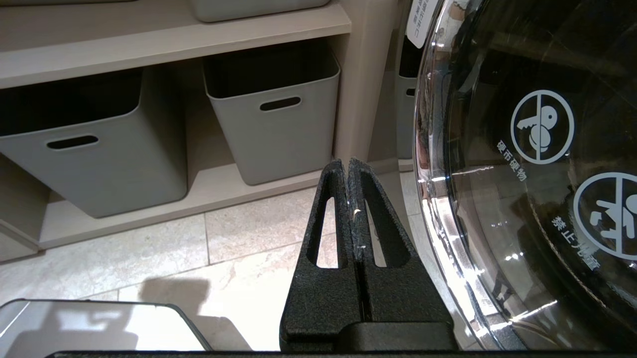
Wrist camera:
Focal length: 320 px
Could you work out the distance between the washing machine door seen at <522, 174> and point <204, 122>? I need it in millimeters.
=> approximately 830 mm
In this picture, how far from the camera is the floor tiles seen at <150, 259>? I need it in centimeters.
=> approximately 73.0 cm
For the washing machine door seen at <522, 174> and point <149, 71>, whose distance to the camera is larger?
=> point <149, 71>
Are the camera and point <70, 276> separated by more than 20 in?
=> yes
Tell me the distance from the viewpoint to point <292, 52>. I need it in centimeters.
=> approximately 75.5 cm
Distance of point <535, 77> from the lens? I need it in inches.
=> approximately 8.7 in
